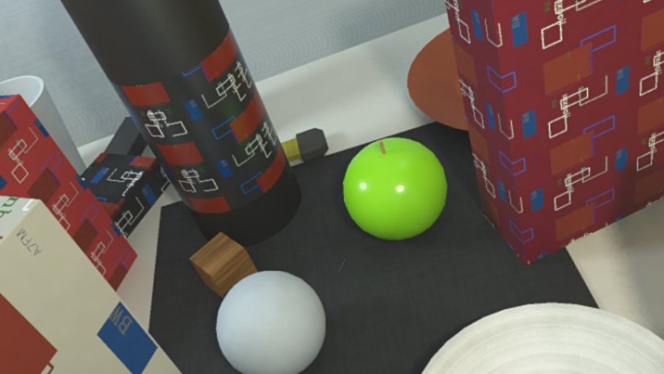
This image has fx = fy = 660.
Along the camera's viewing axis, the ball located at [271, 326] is 14.6 inches out.
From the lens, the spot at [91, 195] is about 19.6 inches away.
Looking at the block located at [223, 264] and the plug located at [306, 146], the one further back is the plug.
